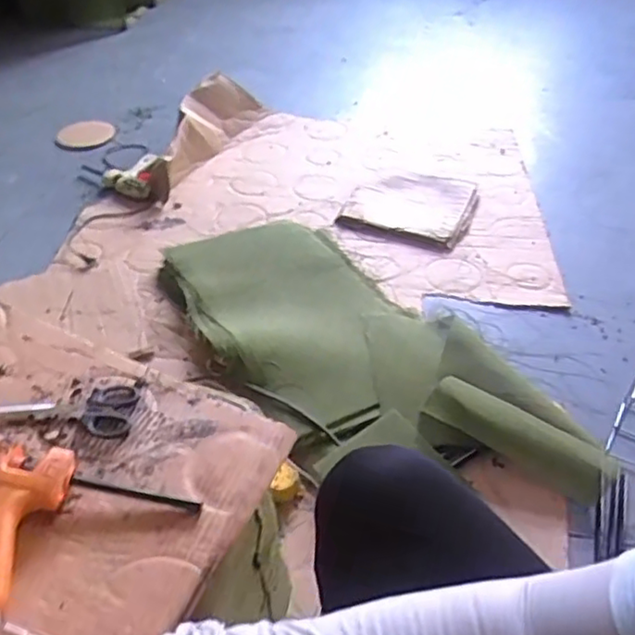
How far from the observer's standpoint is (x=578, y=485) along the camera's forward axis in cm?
99.4

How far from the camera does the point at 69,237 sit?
4.774 ft

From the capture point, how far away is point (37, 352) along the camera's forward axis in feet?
2.421

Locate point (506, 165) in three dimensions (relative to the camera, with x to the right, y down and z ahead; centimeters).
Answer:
(49.6, -39.9, 171.8)

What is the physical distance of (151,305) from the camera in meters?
1.286

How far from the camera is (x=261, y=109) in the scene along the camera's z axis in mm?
1845

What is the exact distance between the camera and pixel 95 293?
130.4 cm

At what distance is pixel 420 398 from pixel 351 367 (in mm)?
127

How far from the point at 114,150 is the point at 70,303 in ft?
2.024

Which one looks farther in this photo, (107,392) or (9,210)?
(9,210)

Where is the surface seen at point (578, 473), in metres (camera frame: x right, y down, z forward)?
(0.397, 0.238, 0.999)

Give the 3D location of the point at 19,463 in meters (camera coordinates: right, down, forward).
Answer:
(-0.272, 0.133, 0.599)

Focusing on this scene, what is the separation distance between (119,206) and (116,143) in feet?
1.032

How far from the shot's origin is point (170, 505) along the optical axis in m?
0.591

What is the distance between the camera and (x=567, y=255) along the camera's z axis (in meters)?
1.430

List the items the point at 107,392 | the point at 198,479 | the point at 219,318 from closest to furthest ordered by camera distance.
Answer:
the point at 198,479 < the point at 107,392 < the point at 219,318

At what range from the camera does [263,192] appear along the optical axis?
1.611 m

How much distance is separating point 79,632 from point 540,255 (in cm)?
120.3

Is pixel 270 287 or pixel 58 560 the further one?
pixel 270 287

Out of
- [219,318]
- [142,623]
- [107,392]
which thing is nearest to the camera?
[142,623]

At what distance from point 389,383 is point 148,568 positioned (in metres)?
0.621

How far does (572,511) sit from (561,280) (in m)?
0.551

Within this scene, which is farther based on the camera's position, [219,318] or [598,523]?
[219,318]
